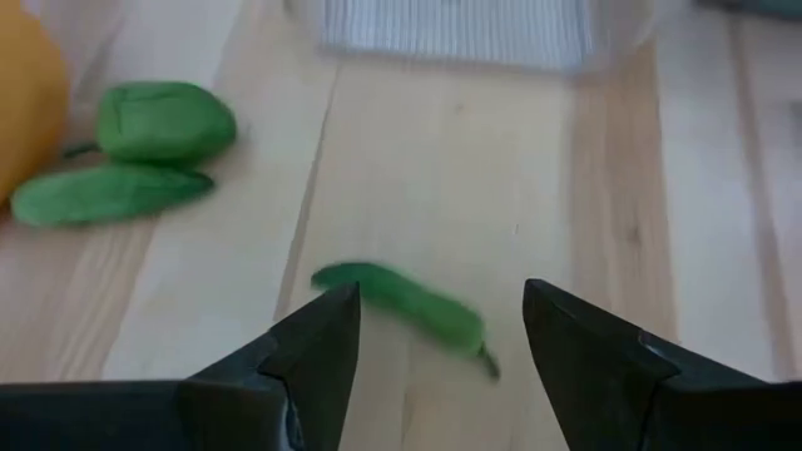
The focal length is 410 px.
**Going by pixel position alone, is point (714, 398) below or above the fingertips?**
below

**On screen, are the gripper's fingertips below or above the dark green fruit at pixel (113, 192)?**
below

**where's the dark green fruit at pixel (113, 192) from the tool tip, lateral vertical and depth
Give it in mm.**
98 mm to the left; 25 mm up; 20 mm forward

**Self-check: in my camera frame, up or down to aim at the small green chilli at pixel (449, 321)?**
down

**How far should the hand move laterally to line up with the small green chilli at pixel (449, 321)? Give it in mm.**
3 mm to the right

